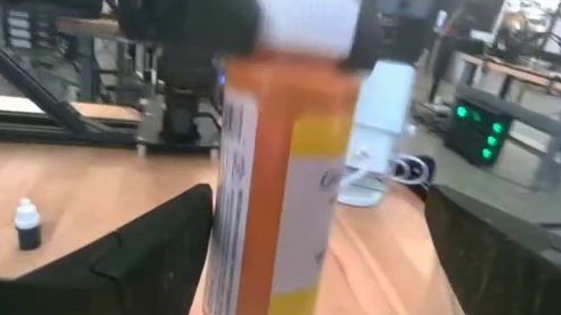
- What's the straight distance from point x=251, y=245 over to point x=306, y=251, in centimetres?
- My estimate is 1.4 cm.
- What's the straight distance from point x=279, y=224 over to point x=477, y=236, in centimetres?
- My estimate is 4.6 cm.
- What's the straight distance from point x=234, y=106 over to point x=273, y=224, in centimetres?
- My estimate is 3.0 cm.
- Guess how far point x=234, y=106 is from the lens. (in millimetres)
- It's 89 mm away.
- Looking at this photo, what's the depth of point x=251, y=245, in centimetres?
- About 9.4 cm from the camera.
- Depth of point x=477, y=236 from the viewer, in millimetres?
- Somewhere near 85 mm.
